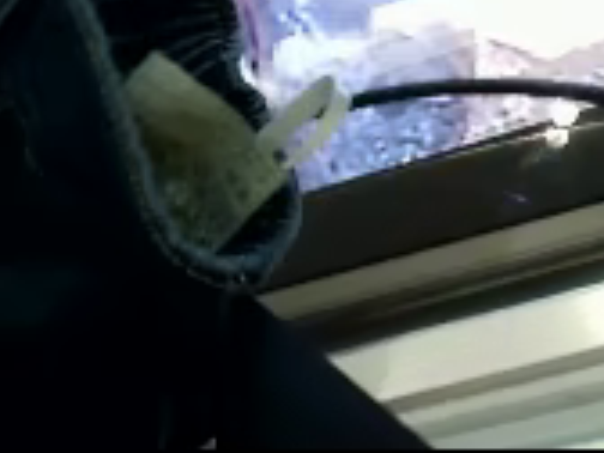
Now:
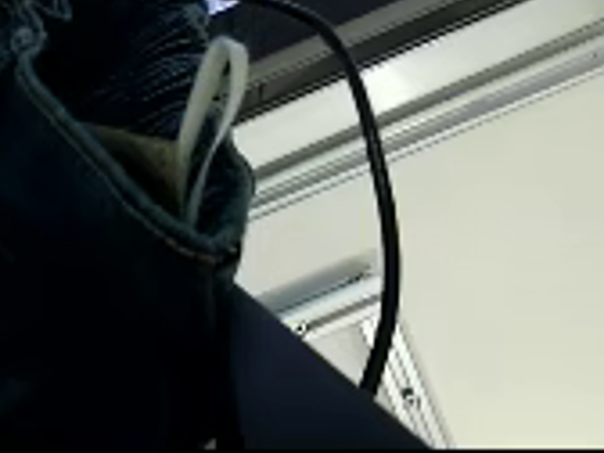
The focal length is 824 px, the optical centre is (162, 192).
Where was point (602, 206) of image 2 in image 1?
out of view
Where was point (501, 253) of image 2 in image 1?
out of view
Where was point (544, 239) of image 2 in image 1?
out of view
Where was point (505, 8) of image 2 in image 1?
out of view
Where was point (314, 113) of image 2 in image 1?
[573, 323]
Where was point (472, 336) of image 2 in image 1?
out of view
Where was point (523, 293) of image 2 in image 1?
out of view
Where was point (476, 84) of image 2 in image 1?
out of view
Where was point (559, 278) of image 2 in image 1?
out of view
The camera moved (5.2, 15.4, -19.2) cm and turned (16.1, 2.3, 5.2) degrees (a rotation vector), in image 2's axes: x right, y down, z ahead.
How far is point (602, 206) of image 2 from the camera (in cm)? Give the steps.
Same point in image 1: out of view, so can't triangulate
Depth by eye ~ 47.9 cm
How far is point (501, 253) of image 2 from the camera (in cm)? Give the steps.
Same point in image 1: out of view, so can't triangulate
Depth by eye ~ 47.9 cm
